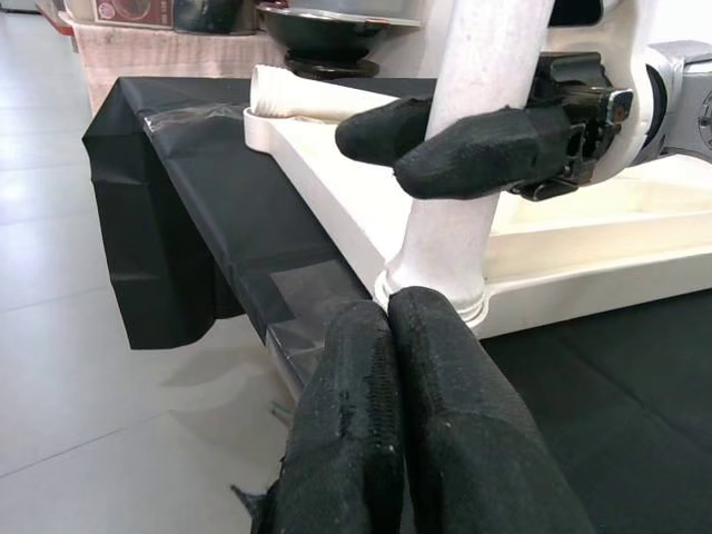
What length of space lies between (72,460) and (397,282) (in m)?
0.874

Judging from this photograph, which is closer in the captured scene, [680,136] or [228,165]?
[680,136]

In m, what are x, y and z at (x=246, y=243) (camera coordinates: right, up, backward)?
(-0.085, 0.016, -0.323)

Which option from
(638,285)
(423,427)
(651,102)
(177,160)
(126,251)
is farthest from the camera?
(126,251)

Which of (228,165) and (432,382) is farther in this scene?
(228,165)

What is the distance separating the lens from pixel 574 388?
0.806 ft

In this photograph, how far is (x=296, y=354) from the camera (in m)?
0.238

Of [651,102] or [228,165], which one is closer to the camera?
[651,102]

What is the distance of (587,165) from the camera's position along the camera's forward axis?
0.187 metres

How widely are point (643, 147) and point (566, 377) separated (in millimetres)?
127

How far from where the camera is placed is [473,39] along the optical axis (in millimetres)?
157

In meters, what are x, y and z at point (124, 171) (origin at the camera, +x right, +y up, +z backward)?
(-0.370, 0.143, -0.685)

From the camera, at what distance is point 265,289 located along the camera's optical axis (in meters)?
0.281

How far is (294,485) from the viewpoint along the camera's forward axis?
0.200ft

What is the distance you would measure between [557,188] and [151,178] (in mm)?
655

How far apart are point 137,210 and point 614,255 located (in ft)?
2.249

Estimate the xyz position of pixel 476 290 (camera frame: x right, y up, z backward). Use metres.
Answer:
(0.052, -0.012, -0.211)

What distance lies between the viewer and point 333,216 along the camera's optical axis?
31.7cm

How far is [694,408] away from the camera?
0.806 feet

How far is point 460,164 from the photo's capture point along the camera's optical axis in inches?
5.86

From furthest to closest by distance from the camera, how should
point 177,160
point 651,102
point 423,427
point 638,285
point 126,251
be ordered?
point 126,251 > point 177,160 > point 638,285 > point 651,102 > point 423,427

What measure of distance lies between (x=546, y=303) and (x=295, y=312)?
146 millimetres

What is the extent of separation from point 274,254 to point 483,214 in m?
0.169
